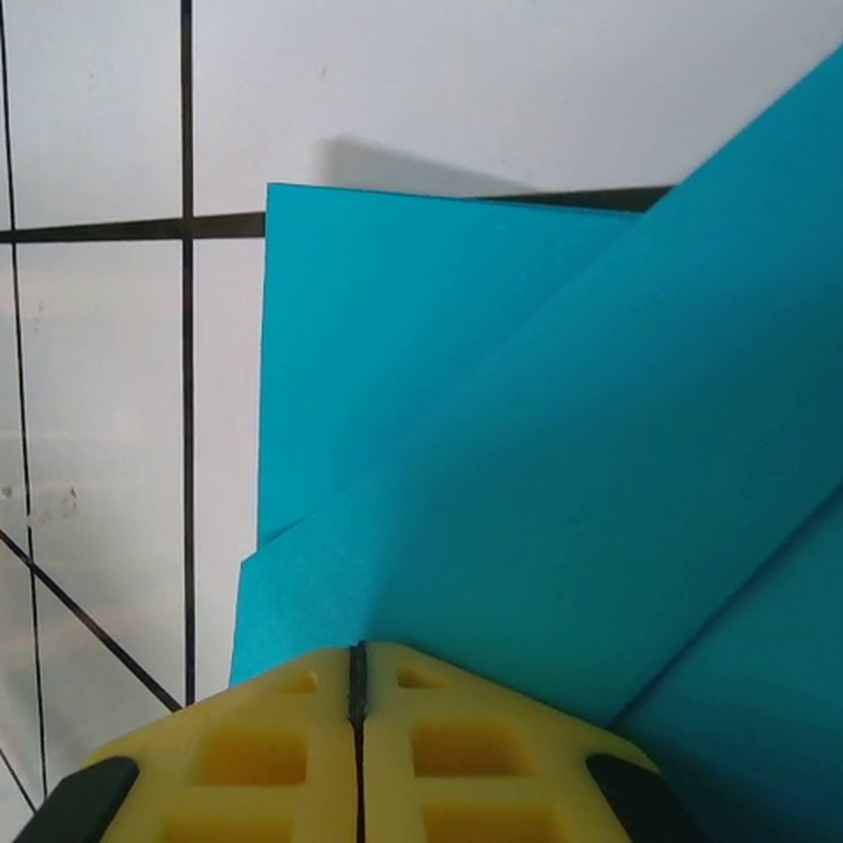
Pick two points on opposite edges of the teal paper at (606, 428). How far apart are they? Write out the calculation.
True span ≈ 3.0 cm
Edge pixels: (520, 328), (740, 582)
Apparent span = √((740 − 520)² + (582 − 328)²) = 336 px
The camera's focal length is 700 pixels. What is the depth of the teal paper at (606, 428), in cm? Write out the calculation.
Distance from the camera = focal length × true span / apparent span = 700 × 3.0 / 336 = 6.2 cm
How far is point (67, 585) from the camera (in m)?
0.194
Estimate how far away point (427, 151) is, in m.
0.082
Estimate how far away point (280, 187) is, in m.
0.097
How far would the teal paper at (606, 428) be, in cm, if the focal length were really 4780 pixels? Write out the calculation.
Distance from the camera = focal length × true span / apparent span = 4780 × 3.0 / 336 = 42.7 cm
